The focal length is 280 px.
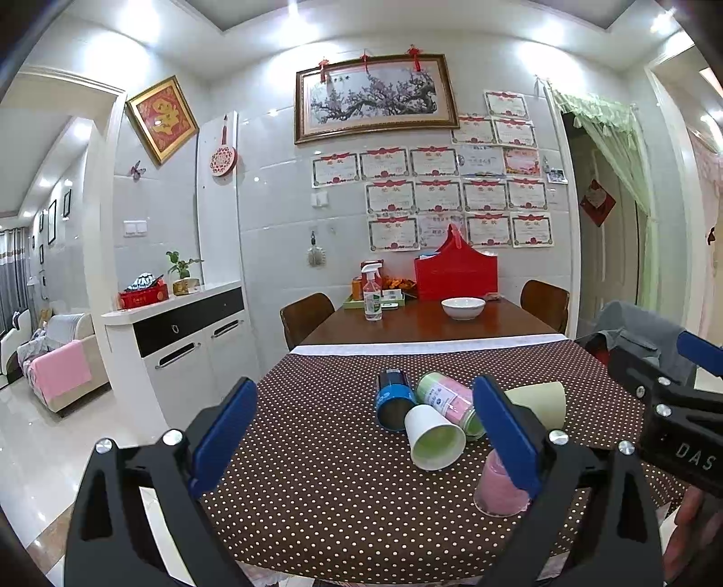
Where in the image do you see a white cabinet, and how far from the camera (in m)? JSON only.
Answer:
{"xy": [180, 333], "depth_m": 1.121}

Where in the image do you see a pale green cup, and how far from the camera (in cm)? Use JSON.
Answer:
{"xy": [540, 401], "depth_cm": 32.0}

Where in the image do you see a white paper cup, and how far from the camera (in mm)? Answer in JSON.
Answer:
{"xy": [434, 437], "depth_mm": 335}

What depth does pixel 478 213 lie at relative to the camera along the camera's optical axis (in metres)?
1.411

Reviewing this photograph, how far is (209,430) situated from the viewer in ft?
0.236

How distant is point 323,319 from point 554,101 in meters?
2.003

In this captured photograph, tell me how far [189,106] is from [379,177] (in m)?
1.542

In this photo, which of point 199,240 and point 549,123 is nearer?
point 549,123

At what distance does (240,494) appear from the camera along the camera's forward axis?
27.6cm

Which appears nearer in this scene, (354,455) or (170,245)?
(354,455)

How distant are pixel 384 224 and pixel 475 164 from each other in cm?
64.4

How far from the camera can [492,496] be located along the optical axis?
21.9cm

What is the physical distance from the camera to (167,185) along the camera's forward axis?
1.327 meters

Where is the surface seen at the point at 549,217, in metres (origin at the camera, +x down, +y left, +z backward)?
(-0.506, -1.111, -1.336)

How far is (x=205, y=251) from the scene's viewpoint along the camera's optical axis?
1.684 metres

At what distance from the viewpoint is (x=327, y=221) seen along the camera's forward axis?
1551mm

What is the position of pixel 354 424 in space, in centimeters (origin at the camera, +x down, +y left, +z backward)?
(20.9, 1.6, -44.3)

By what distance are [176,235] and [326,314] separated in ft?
3.748

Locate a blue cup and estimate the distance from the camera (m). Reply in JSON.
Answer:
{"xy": [394, 400], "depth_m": 0.405}

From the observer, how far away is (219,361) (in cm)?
140.5

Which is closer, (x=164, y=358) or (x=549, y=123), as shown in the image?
(x=164, y=358)

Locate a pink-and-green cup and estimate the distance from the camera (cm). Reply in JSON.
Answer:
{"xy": [445, 398], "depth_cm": 39.4}
